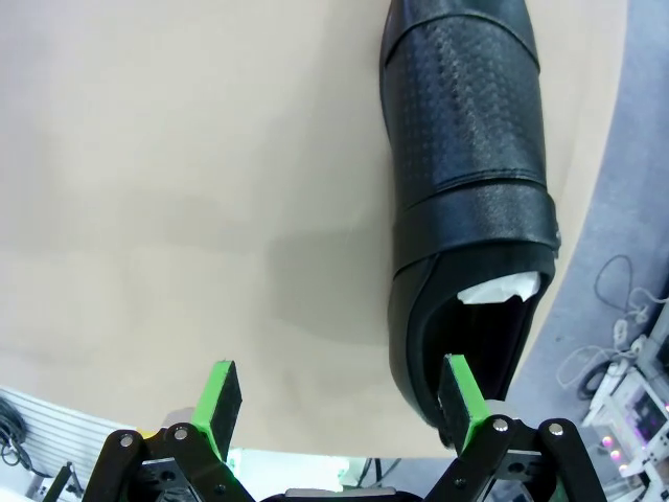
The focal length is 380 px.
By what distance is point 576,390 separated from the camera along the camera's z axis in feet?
5.17

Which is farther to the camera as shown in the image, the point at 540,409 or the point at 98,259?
the point at 540,409

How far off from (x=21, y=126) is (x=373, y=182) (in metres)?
0.25

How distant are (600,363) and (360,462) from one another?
1637 millimetres

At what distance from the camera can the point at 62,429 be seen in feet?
1.74

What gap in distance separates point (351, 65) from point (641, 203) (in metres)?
1.55

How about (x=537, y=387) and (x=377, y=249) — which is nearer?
(x=377, y=249)

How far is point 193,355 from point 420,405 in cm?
17.7

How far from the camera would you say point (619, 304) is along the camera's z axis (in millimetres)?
1355

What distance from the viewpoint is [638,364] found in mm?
1452

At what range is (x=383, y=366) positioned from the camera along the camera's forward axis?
0.918ft

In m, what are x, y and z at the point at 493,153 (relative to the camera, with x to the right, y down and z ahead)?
(0.065, -0.043, 0.142)

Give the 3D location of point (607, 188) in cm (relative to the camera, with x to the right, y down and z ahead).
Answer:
(100.0, -25.5, 112.3)

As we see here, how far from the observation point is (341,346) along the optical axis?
0.27 metres

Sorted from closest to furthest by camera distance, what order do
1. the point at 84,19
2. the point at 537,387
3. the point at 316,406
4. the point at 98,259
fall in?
the point at 84,19
the point at 98,259
the point at 316,406
the point at 537,387

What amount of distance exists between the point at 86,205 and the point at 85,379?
17.6 centimetres

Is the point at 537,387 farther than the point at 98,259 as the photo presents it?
Yes

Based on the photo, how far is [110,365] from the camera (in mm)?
278

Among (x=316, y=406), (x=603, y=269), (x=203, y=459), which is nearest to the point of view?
(x=203, y=459)

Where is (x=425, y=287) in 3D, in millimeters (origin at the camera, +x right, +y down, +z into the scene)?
(37, 12, 152)

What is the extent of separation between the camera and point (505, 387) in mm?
190

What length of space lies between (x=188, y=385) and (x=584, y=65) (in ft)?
1.23

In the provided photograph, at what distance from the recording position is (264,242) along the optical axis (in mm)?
231
